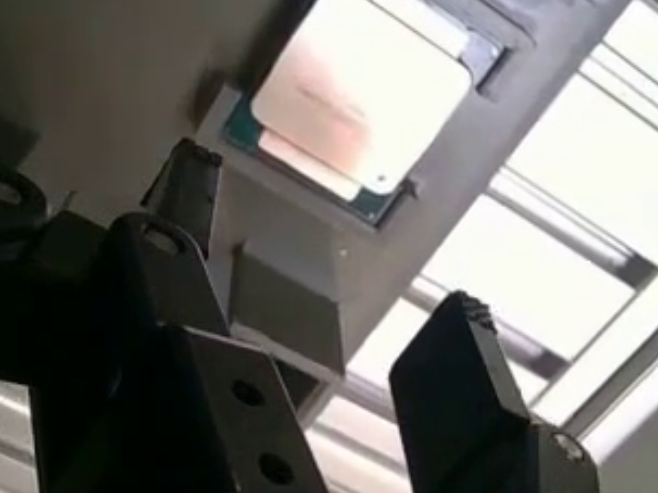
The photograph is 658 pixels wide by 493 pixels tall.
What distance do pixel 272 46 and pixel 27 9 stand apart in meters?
0.059

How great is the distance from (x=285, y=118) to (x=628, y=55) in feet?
0.302

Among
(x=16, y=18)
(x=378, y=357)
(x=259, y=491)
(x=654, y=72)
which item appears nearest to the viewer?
(x=259, y=491)

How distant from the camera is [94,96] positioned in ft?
0.710

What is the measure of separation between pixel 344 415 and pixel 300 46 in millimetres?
126

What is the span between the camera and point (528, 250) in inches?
9.90

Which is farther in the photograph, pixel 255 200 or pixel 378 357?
pixel 378 357

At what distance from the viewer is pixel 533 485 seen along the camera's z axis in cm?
10.7

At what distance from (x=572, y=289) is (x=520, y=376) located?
0.111ft

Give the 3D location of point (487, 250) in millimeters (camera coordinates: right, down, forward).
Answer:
(46, 1, 250)

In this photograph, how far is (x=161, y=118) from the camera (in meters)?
0.220

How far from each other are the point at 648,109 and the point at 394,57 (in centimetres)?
7.8

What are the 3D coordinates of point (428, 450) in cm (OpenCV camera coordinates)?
(1.6, 3.2, 13.3)

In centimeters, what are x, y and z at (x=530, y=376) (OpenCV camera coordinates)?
(6.4, 4.1, 27.3)

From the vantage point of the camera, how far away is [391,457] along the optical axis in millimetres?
284

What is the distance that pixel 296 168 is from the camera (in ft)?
0.705

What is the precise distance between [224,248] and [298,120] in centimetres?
4.8

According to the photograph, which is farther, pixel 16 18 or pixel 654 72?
pixel 654 72

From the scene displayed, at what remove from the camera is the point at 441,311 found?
0.153 m

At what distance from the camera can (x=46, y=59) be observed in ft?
0.693

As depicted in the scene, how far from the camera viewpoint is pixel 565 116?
23.4cm

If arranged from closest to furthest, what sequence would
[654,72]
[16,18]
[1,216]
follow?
[1,216] < [16,18] < [654,72]

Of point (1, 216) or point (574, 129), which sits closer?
point (1, 216)
